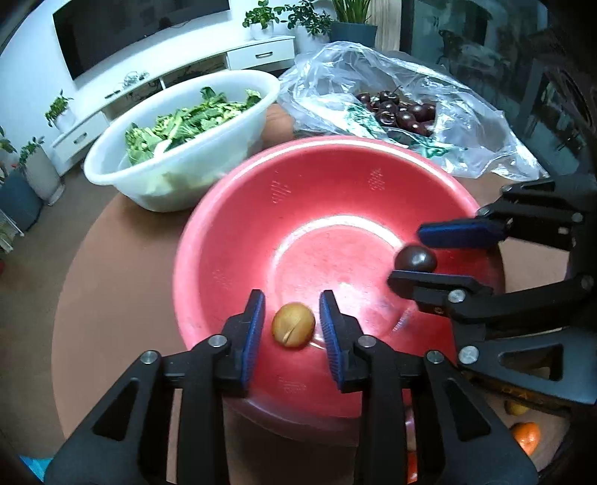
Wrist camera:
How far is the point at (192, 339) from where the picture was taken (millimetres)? 99 mm
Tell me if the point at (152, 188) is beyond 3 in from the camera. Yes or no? yes
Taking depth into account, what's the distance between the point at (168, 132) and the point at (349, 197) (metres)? 0.213 m
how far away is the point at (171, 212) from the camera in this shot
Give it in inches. 9.2 in
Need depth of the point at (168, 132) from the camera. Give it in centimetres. 21.9 cm
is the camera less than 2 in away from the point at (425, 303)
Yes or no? no
